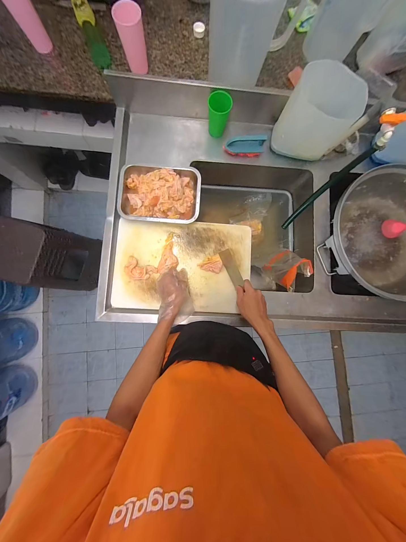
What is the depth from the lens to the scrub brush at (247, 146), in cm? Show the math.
Opposite edges: (223, 147), (264, 144)
True span across the line of sight ≈ 14.2 cm
Span in pixels = √((264 - 223)² + (147 - 144)²) = 41 px
Focal length ≈ 200 px
Distance from the camera = focal length × true span / span in pixels = 200 × 14.2 / 41 = 69.3 cm
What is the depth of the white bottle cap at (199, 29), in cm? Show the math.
Opposite edges: (199, 21), (199, 39)
True span across the line of sight ≈ 6.2 cm
Span in pixels = 39 - 21 = 18 px
Distance from the camera = focal length × true span / span in pixels = 200 × 6.2 / 18 = 68.9 cm
